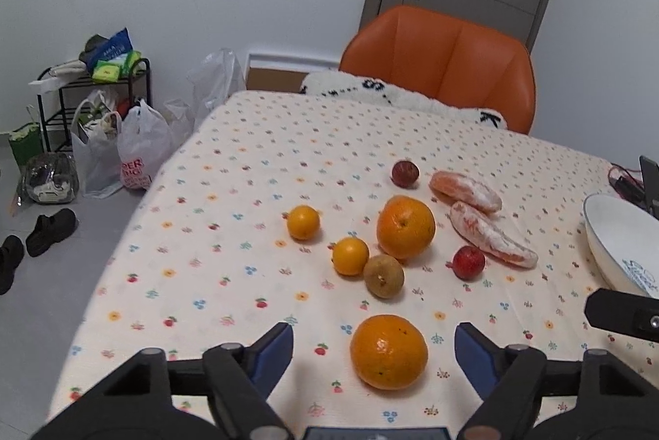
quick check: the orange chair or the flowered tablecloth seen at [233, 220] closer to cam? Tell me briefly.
Pretty sure it's the flowered tablecloth.
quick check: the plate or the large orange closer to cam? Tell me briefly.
Pretty sure it's the large orange.
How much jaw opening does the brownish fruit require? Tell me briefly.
Looks like 0.03 metres.
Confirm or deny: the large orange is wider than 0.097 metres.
No
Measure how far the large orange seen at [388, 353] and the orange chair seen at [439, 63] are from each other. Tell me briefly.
~0.84 metres
